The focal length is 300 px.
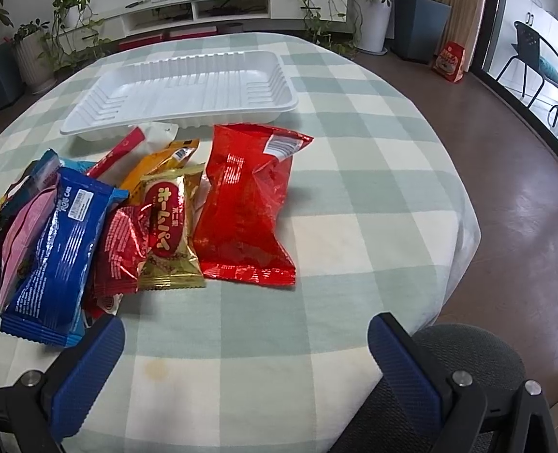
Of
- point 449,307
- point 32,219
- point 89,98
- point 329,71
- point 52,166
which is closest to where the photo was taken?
point 32,219

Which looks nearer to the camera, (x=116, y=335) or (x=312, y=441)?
(x=116, y=335)

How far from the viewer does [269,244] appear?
18.3 centimetres

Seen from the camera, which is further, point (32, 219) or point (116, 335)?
point (32, 219)

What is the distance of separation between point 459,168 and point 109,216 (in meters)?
1.327

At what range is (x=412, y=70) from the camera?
1719mm

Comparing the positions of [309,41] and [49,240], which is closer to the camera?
[49,240]

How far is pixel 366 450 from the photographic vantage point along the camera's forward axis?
0.389 ft

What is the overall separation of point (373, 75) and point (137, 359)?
48.6 centimetres

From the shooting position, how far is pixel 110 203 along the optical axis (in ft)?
0.585

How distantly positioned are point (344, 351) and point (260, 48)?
1.683 ft

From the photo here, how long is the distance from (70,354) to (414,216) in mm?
250

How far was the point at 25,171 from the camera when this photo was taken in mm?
164

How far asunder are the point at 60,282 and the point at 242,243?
0.382ft

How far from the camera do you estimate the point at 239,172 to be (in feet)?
0.594

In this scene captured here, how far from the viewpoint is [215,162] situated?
0.192m

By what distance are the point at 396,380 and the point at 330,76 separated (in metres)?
0.423

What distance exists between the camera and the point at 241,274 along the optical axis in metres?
0.190

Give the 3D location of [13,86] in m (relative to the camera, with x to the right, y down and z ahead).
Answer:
(-2.022, -1.133, 1.404)

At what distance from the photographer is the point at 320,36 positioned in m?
1.677

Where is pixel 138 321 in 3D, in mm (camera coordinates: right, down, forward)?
(-90, 62, 168)

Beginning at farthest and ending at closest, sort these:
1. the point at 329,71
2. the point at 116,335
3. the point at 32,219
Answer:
the point at 329,71 > the point at 32,219 > the point at 116,335

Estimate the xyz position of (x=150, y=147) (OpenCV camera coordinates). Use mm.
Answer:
(-112, -71, 237)
